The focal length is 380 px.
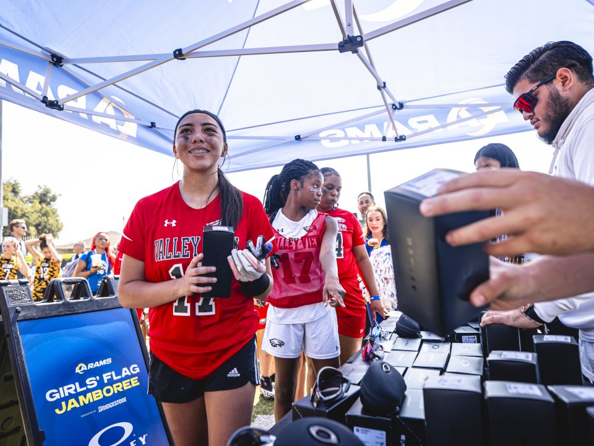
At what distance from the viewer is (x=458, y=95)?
4136mm

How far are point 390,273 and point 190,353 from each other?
6.81ft

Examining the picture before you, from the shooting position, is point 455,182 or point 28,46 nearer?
point 455,182

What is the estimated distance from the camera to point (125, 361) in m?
2.16

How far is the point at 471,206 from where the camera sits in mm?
446

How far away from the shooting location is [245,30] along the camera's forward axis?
3.75 m

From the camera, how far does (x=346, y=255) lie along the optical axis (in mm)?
2883

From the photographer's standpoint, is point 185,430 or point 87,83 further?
point 87,83

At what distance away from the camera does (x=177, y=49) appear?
2.93 metres

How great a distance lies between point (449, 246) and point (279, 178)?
7.85ft

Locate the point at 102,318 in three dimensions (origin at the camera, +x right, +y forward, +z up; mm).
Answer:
(-1134, 2186, -557)

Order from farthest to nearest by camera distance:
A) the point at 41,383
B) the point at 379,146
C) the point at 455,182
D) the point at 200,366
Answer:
the point at 379,146 → the point at 41,383 → the point at 200,366 → the point at 455,182

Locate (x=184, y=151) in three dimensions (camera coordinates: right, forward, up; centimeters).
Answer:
(-45, 150, 28)

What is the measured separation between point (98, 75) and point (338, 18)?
2263mm

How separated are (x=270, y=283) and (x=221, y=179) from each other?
0.49 metres

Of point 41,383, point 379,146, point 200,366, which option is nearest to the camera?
point 200,366

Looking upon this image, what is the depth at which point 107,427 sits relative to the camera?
6.33 feet

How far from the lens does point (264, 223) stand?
63.0 inches

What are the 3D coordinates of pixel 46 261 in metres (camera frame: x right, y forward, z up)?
(-3.65, 5.44, -0.55)

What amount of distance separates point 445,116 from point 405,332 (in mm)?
3060

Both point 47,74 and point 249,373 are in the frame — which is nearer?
point 249,373

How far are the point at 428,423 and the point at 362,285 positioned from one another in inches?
133

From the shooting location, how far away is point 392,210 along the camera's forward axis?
505mm
